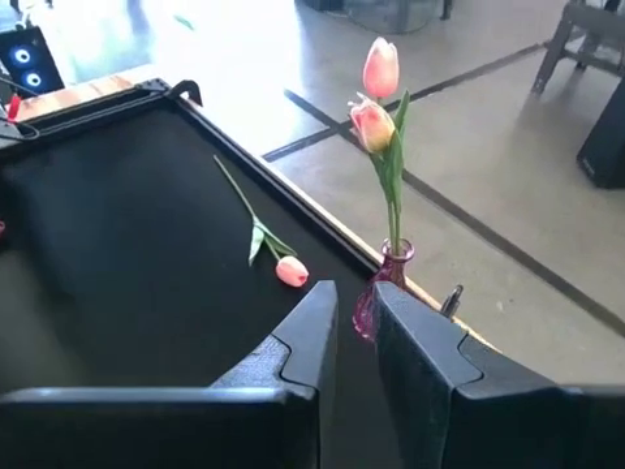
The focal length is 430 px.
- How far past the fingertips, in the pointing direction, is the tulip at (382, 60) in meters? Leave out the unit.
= 0.309
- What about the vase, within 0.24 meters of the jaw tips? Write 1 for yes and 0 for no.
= 0
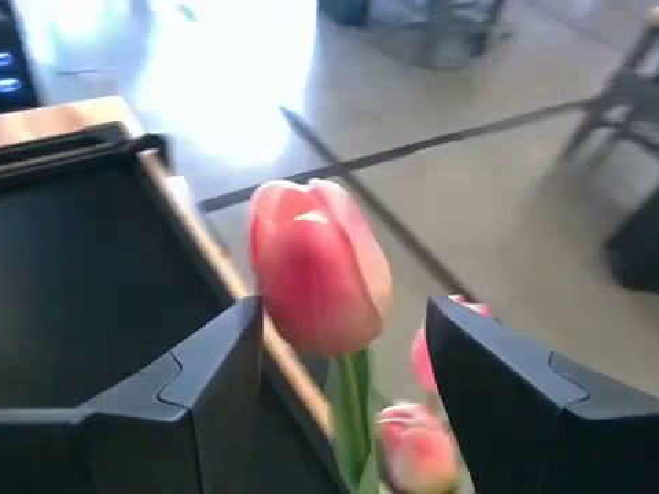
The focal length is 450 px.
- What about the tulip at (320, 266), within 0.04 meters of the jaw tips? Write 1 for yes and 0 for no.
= 1
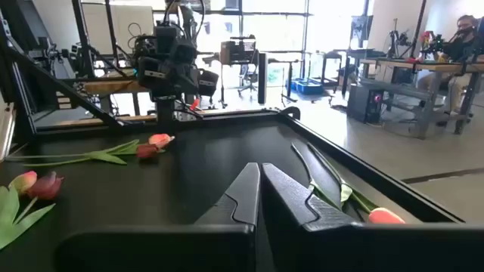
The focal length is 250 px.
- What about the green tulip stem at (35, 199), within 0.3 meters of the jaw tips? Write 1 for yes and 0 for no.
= 0
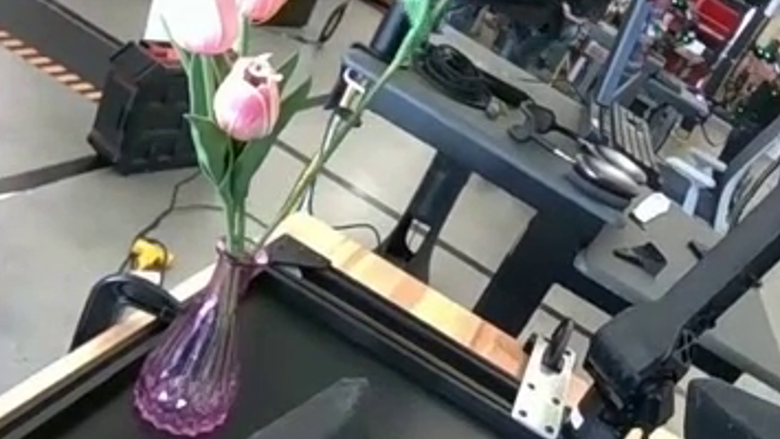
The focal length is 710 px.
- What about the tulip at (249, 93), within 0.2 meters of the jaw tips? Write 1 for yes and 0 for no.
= 0
